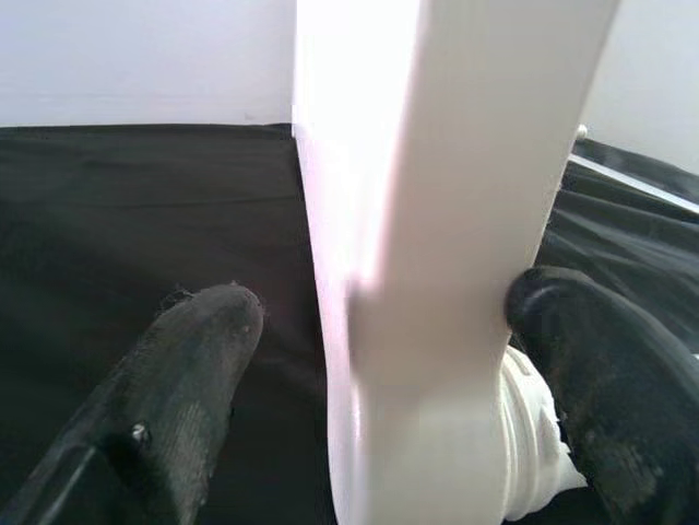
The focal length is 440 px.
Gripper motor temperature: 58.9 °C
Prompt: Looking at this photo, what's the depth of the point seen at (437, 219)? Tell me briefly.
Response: About 9.2 cm from the camera.

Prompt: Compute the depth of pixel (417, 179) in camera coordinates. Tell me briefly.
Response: Estimated at 8.9 cm.

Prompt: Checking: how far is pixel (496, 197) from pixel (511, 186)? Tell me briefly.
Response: ~0.4 cm

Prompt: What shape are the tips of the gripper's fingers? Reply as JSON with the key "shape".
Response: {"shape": "rounded"}

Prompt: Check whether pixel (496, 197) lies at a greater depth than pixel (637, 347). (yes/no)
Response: Yes.

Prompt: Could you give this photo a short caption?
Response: White object between dark gripper fingers

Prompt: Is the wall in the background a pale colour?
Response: Yes, it's pale.

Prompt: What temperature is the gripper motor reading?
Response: 58.9 °C

